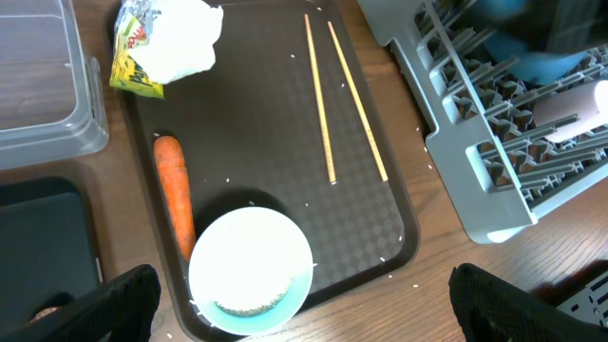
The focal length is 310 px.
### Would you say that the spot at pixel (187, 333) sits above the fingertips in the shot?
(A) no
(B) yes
A

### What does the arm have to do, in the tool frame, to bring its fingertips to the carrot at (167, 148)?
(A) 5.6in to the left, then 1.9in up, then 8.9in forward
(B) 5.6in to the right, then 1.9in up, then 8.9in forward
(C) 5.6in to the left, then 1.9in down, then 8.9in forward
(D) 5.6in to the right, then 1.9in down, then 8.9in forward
C

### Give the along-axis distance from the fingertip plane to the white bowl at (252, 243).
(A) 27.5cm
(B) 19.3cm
B

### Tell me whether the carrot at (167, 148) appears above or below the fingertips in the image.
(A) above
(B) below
A

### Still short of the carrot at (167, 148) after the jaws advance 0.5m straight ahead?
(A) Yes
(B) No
B

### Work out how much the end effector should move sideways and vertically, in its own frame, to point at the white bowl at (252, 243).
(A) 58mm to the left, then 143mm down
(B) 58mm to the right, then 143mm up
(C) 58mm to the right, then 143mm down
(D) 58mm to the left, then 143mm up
A

